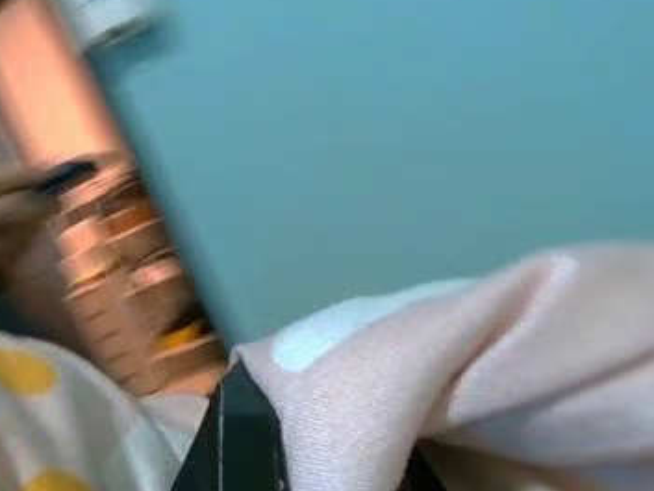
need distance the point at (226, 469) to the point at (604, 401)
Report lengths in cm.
4.0 centimeters
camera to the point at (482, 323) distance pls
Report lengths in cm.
8.2 centimeters
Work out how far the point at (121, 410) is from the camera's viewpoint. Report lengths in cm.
10.4 centimeters
